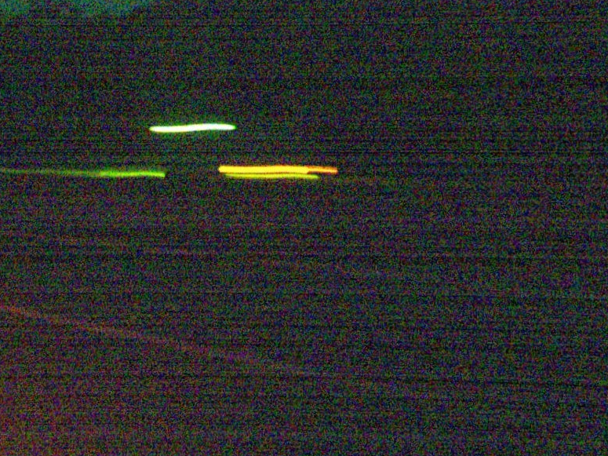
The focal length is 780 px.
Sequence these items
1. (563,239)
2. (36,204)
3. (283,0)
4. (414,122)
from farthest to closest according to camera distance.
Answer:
1. (283,0)
2. (414,122)
3. (36,204)
4. (563,239)

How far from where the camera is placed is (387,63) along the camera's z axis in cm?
4734

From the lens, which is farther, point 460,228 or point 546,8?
point 546,8

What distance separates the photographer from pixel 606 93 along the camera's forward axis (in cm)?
4618

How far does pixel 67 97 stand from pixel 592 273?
66.8m

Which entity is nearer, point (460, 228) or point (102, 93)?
point (460, 228)

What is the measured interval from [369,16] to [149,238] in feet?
145

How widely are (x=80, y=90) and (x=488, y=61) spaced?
39118 millimetres

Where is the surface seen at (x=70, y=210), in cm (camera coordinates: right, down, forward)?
(-398, -26, 1303)

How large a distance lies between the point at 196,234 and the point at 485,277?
4449 mm

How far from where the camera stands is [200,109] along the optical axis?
177ft

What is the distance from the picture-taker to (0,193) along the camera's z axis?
46.2 feet

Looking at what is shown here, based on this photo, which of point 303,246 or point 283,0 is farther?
point 283,0

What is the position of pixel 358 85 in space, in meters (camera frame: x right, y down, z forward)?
(3.55, -9.21, 53.17)

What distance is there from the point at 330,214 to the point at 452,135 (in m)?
38.6

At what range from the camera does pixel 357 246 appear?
10.2 m

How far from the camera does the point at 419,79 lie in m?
46.8

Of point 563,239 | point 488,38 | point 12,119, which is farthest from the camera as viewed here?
point 12,119

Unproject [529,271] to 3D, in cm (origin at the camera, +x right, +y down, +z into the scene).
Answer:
(231, 41, 894)

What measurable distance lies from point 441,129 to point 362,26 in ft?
31.6

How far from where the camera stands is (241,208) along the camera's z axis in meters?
11.3

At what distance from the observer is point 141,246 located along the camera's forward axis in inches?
417

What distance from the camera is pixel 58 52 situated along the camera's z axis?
7144 centimetres
